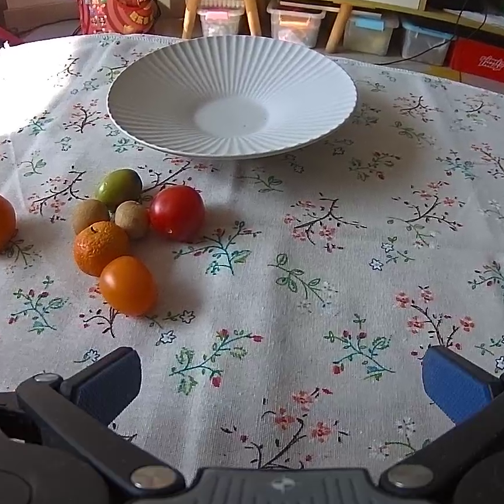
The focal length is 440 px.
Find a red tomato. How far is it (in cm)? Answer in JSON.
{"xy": [175, 214], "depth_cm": 26.8}
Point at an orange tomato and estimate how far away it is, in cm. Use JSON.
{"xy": [127, 285], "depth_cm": 23.3}
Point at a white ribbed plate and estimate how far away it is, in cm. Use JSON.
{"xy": [214, 95], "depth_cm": 39.1}
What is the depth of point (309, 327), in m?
0.248
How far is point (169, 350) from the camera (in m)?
0.230
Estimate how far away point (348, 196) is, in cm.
32.7
